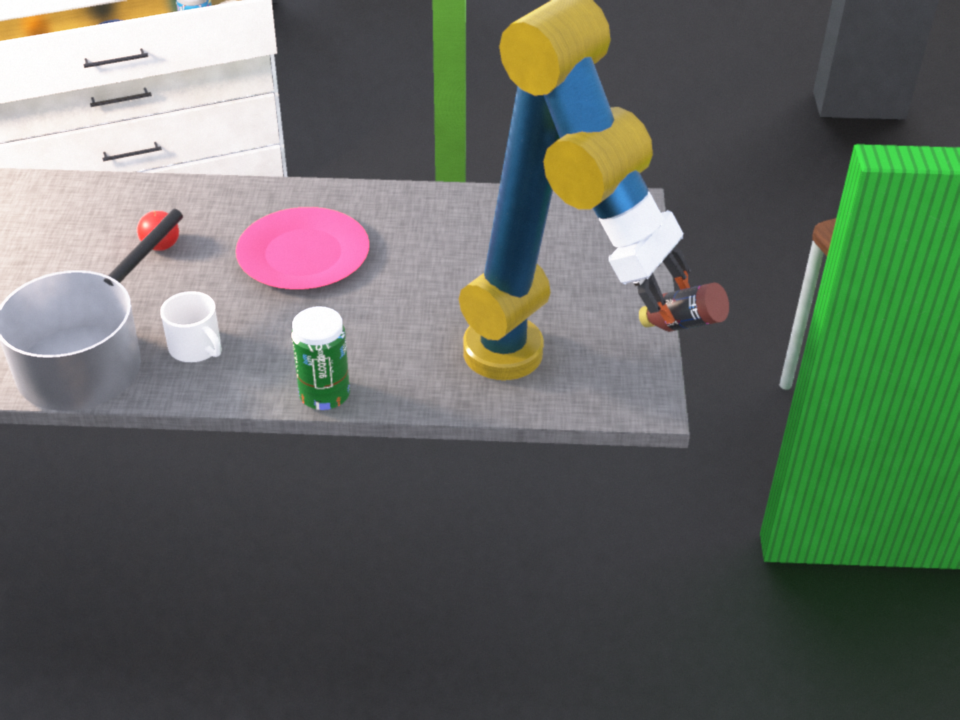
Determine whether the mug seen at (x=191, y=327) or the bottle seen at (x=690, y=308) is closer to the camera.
The bottle
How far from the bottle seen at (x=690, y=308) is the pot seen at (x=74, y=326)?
1.02 m
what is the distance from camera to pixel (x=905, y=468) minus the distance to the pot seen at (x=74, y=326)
0.36 m
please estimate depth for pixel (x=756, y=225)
3.54 m
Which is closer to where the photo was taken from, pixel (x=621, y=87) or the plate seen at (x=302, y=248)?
The plate seen at (x=302, y=248)
